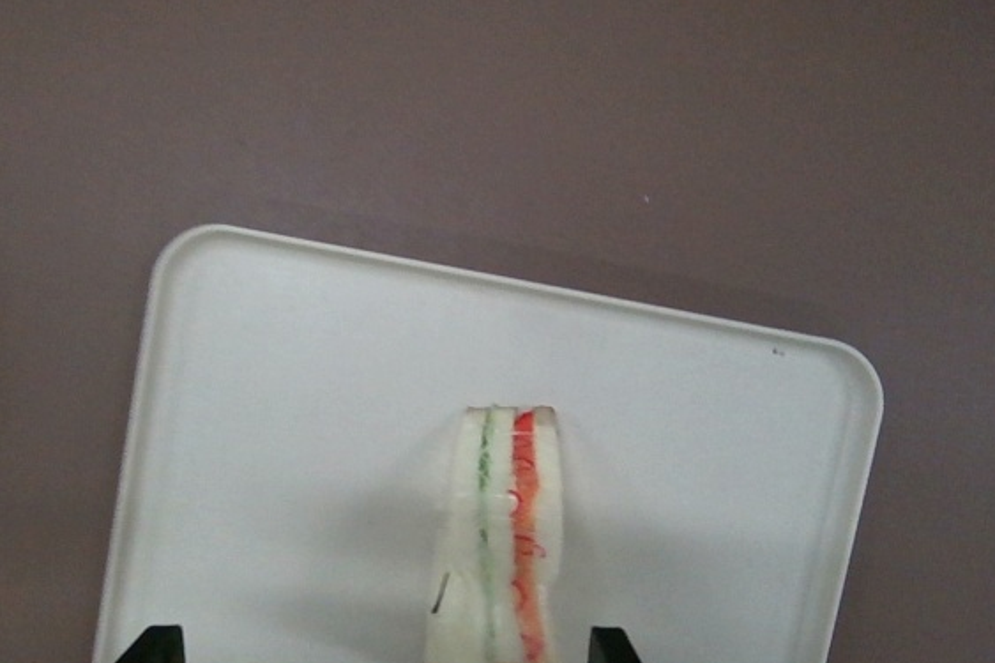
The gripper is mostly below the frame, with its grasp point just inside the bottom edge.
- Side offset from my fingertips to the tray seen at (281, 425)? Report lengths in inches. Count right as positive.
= -2.7
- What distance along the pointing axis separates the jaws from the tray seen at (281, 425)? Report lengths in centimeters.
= 19.6
